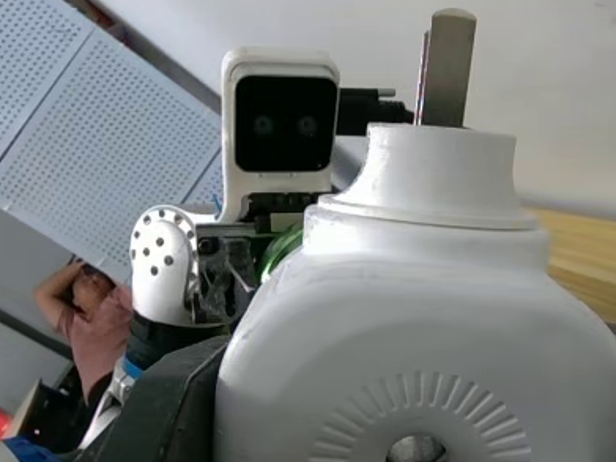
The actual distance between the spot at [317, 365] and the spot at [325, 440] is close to 1 cm.
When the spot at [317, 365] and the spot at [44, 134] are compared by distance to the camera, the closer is the spot at [317, 365].
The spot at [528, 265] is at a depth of 8 cm.
